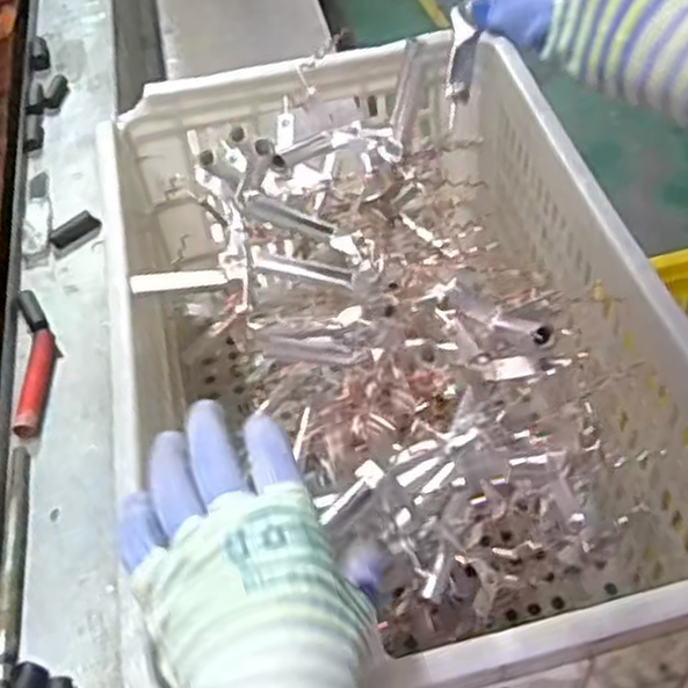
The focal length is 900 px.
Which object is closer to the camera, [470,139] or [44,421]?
[44,421]

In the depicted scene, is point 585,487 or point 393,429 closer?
point 393,429

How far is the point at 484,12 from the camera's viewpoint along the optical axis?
369 millimetres

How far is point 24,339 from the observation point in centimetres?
73.2

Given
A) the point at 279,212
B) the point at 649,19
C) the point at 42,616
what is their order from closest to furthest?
the point at 649,19, the point at 42,616, the point at 279,212

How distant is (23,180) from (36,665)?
48.7 centimetres

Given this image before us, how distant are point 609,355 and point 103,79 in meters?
0.643

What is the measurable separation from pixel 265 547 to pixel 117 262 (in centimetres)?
32.3

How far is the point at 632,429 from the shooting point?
2.128 ft

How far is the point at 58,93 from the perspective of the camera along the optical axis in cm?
97.1

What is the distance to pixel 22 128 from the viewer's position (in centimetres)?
91.4

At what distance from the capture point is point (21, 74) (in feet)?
3.235

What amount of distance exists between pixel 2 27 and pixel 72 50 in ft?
0.282

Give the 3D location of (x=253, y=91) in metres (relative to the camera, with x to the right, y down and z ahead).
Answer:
(-0.081, -0.227, 0.794)

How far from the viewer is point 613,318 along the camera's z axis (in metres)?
0.636

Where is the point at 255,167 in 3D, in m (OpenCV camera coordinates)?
(-0.060, -0.121, 0.610)

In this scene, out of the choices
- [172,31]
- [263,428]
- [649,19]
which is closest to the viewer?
[649,19]

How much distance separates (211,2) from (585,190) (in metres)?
1.033

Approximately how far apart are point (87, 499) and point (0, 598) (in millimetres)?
83

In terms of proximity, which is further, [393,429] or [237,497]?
[393,429]

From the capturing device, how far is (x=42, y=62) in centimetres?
101.0

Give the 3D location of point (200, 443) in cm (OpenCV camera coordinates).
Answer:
(-6.5, 4.4, 41.4)

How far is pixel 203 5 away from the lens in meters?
1.471
